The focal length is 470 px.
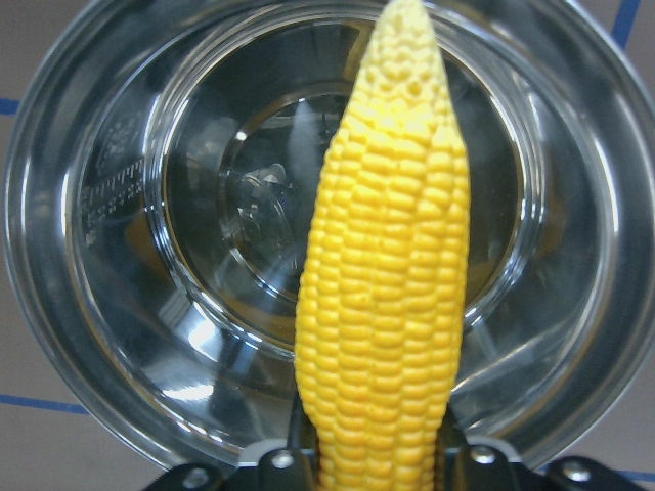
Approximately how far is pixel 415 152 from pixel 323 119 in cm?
15.4

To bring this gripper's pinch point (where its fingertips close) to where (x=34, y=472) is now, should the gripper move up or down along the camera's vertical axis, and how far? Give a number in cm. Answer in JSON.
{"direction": "down", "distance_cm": 14.3}

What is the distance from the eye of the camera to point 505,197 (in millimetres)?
240

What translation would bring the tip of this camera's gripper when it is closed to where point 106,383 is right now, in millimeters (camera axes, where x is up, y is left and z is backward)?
(0, 107, -39)

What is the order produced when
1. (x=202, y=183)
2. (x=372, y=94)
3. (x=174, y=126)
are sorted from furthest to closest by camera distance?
(x=202, y=183) > (x=174, y=126) > (x=372, y=94)

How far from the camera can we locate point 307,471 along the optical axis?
0.108 metres

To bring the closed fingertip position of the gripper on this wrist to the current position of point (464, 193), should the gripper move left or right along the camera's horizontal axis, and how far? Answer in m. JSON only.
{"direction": "right", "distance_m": 0.020}

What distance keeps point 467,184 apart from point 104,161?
0.464ft

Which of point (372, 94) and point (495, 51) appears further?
point (495, 51)

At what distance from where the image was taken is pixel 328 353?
122 millimetres

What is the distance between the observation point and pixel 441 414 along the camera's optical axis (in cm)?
12.9

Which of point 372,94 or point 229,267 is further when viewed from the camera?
point 229,267

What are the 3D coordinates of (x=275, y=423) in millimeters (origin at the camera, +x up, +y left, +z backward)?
(-95, 30, -250)

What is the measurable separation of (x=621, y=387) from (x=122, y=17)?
0.718 ft

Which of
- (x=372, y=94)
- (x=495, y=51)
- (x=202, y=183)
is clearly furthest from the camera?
(x=202, y=183)

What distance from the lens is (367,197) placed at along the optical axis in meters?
0.112

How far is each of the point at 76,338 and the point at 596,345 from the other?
208 millimetres

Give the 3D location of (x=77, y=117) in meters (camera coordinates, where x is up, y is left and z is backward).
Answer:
(0.042, 0.085, -0.157)

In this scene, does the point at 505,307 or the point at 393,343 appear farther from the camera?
the point at 505,307

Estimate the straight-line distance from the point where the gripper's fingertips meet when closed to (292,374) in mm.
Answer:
131

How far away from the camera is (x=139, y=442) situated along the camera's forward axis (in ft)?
0.672

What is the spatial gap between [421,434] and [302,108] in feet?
0.594

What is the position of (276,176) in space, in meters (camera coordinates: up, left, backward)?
(0.038, 0.031, -0.264)

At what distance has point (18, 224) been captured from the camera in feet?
0.544

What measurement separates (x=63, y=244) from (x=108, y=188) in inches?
1.27

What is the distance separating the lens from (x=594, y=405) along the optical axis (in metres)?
0.190

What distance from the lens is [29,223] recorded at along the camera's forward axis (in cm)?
16.7
